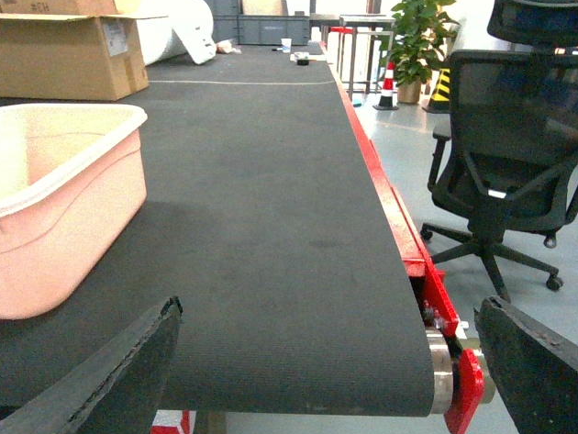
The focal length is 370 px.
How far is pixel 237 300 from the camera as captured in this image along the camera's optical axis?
0.41 metres

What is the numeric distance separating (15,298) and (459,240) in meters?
1.91

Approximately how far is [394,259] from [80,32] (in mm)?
1183

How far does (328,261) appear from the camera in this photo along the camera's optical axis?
46.5 cm

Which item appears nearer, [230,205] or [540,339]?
[540,339]

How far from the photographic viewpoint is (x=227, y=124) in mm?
1005

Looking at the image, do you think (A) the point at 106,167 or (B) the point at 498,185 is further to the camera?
(B) the point at 498,185

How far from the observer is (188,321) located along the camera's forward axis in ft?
1.24

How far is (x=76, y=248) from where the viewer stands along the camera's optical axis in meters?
0.40

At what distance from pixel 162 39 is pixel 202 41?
9.52 inches

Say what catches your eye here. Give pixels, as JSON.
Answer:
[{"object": "black office chair", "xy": [508, 152]}, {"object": "potted plant", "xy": [417, 38]}, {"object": "striped cone", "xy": [387, 85]}]

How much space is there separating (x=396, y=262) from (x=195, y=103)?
3.207 ft

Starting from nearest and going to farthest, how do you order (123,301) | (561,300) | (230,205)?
1. (123,301)
2. (230,205)
3. (561,300)

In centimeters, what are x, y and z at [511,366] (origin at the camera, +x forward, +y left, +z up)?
(8.4, -5.3, -3.5)

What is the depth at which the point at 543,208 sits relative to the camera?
1.36m

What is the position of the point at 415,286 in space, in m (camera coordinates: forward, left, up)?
(0.467, -0.162, -0.090)

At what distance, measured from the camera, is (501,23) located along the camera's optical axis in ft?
3.76

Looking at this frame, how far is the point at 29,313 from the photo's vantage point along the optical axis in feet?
1.18
